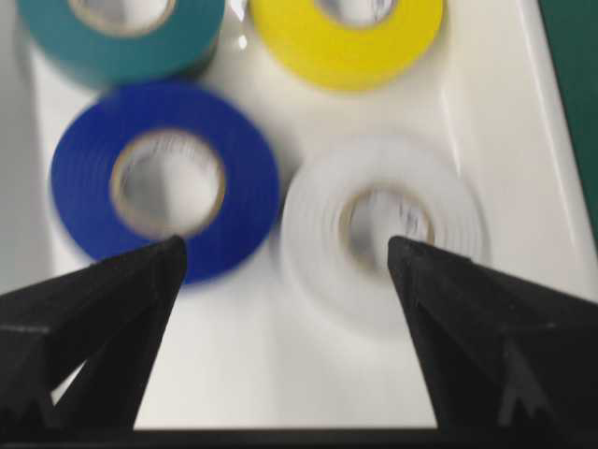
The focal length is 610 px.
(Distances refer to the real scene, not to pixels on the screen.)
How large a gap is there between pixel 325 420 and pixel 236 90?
0.126 meters

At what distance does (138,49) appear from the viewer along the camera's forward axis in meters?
0.204

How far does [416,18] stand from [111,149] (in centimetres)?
12.4

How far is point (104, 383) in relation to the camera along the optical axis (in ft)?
0.398

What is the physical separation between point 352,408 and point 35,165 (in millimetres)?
141

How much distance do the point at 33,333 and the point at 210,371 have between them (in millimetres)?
128

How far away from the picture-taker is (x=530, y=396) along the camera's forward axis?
81 mm

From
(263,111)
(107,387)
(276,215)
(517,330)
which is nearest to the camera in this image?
(517,330)

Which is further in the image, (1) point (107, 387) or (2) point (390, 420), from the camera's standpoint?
(2) point (390, 420)

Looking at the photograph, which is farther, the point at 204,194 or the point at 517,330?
the point at 204,194

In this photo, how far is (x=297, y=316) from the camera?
0.221 meters

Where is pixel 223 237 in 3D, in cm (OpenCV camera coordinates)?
(-2.4, 0.1, 20.1)

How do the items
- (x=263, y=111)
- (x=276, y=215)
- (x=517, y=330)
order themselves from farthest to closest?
(x=263, y=111), (x=276, y=215), (x=517, y=330)

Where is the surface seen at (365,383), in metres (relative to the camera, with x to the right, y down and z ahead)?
(0.026, 0.055, 0.222)

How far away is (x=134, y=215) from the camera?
198 millimetres

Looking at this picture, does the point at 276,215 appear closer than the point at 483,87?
Yes

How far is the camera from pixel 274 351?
21.7 centimetres

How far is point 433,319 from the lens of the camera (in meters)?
0.131

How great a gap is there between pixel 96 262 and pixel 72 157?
3.4 cm

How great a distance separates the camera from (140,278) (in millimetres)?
122

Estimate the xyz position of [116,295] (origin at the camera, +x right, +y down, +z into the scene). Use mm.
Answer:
(-32, 11, 110)

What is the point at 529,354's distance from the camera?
81mm

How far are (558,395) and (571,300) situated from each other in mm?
27
